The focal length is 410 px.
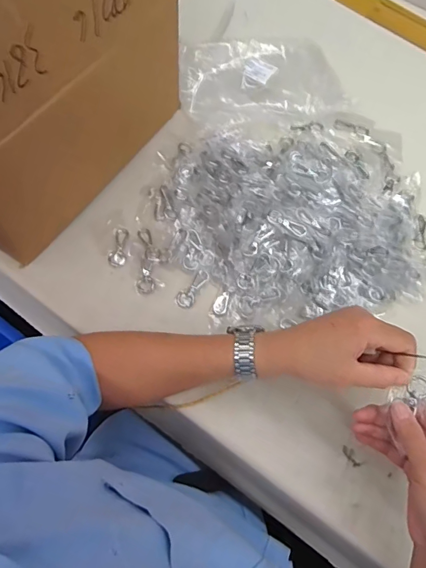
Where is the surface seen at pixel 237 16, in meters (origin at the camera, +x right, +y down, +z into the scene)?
(0.047, -0.520, 0.793)

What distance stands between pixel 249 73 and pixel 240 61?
0.111 feet

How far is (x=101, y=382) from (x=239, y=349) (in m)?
0.153

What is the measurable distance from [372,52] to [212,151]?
40.7cm

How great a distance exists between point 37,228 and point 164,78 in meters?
0.282

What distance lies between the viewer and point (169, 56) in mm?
573

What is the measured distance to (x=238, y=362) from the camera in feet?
1.419

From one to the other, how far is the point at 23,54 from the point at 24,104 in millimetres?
46

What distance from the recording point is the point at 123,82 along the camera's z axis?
0.510m

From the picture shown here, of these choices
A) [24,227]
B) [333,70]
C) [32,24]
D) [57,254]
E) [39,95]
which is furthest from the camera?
[333,70]

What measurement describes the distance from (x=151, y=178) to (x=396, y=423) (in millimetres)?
460

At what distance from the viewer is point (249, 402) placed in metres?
0.480

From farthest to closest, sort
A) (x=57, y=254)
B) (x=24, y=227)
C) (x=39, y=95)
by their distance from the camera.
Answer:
(x=57, y=254) > (x=24, y=227) > (x=39, y=95)

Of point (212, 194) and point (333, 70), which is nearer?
point (212, 194)

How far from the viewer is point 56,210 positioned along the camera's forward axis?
538 millimetres

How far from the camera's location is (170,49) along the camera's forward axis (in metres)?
0.570

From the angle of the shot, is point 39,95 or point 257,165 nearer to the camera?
point 39,95

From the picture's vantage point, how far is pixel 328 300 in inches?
21.03

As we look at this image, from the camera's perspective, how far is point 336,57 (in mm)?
765

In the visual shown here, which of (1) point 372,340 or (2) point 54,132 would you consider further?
(2) point 54,132

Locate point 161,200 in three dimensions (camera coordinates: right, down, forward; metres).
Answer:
(-0.075, -0.122, 0.598)

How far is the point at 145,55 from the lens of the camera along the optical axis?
1.716ft

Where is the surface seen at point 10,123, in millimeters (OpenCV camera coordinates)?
(-199, -158, 400)
